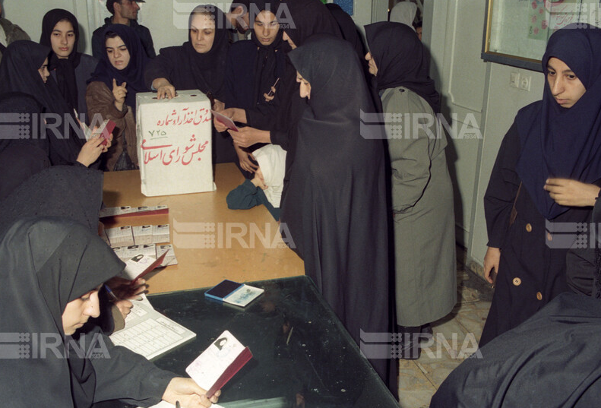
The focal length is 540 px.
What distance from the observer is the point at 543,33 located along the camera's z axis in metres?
2.82

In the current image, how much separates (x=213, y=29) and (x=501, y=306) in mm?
2469

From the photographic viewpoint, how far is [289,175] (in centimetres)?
217

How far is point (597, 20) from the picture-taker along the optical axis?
8.20 feet

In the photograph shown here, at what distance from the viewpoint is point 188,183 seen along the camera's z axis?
260 cm

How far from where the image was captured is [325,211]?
1983 mm

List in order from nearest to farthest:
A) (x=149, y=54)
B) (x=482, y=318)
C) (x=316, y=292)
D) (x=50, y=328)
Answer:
(x=50, y=328) < (x=316, y=292) < (x=482, y=318) < (x=149, y=54)

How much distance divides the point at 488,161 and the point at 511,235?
139cm

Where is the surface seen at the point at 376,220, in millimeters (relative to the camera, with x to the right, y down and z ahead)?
(289, 64, 2068)

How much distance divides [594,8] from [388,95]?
1061 millimetres

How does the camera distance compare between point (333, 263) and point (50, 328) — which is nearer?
point (50, 328)

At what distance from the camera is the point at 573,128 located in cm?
190

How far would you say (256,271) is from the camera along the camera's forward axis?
1935mm

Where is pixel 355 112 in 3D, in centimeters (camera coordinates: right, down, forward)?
(20, -33, 198)

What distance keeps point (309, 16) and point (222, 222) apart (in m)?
1.10

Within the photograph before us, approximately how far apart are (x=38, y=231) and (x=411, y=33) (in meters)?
1.86

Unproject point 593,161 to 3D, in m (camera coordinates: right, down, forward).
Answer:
(1.00, -0.15, 1.87)

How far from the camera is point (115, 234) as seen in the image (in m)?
2.10

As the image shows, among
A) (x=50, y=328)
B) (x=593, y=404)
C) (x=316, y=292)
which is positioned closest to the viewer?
(x=593, y=404)

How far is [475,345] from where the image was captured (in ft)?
9.69

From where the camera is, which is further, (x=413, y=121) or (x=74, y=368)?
(x=413, y=121)

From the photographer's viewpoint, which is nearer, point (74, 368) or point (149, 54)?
point (74, 368)

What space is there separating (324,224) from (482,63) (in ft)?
6.59
